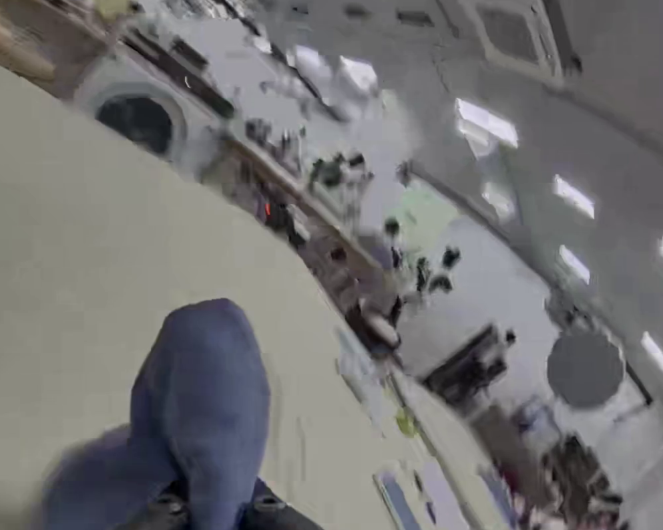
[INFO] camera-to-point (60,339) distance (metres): 0.279
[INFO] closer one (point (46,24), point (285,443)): point (285,443)
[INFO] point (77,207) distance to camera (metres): 0.492
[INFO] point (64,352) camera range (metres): 0.273
